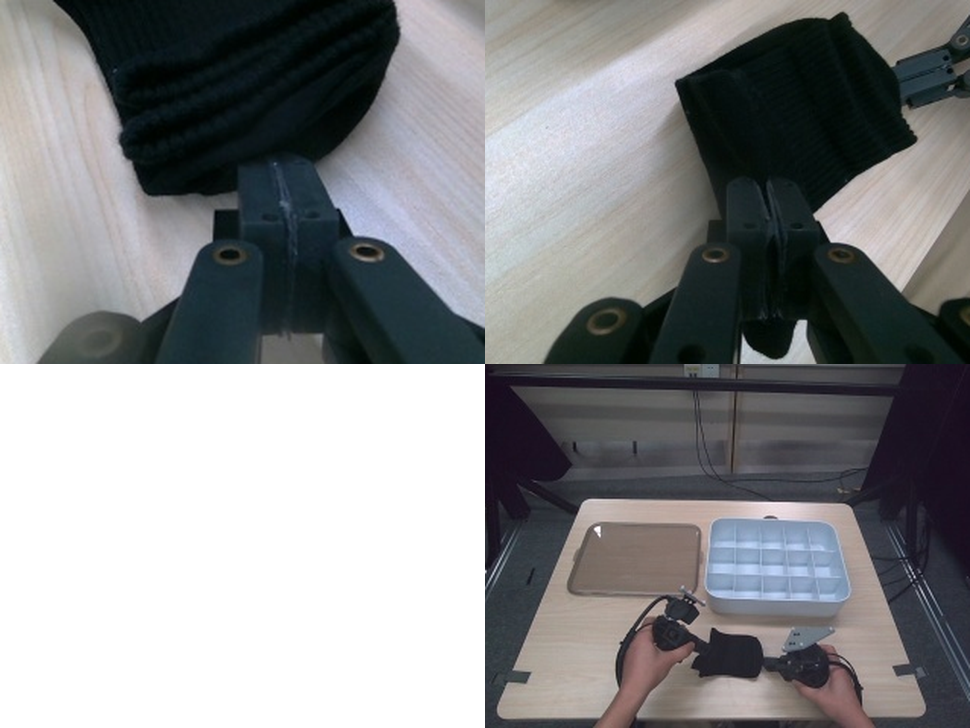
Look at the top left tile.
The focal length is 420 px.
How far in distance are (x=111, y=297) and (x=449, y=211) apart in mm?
91

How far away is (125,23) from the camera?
131mm

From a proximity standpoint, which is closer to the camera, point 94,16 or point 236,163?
point 236,163

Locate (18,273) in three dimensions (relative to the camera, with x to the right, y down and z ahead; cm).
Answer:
(-6.2, 2.5, 11.5)

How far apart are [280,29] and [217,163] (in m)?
0.037

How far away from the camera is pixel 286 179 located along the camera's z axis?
84 mm

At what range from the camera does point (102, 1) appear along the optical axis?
134 mm

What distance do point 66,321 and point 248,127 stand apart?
0.226 ft

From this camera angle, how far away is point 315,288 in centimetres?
7.4

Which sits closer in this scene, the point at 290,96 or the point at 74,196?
the point at 290,96

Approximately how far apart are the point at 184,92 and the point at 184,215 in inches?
1.34

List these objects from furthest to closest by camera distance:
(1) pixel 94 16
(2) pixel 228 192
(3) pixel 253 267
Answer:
(1) pixel 94 16
(2) pixel 228 192
(3) pixel 253 267

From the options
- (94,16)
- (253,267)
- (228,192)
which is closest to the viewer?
(253,267)

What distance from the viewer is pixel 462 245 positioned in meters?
0.106

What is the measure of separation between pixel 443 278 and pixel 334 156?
4.2 cm

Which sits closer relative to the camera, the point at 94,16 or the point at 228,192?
the point at 228,192

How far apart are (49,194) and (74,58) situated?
5.4 cm

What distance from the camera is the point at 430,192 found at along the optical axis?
11.3 centimetres

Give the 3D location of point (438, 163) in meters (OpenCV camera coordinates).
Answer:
(0.054, -0.005, 0.116)

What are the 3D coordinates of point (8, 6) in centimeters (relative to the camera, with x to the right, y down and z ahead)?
(-9.6, -7.2, 16.5)

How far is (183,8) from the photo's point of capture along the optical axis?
13.0 cm

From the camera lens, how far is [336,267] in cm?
6.7

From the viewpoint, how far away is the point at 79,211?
121 millimetres
